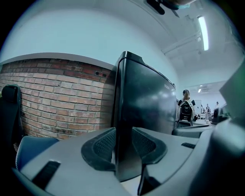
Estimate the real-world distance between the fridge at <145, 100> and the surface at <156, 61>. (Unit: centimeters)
127.5 centimeters

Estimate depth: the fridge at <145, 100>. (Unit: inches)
5.9 inches

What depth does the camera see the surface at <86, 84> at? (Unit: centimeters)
47.9 centimeters

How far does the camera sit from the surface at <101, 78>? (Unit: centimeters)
54.8 centimeters

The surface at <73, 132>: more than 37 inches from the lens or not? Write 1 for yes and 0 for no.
0

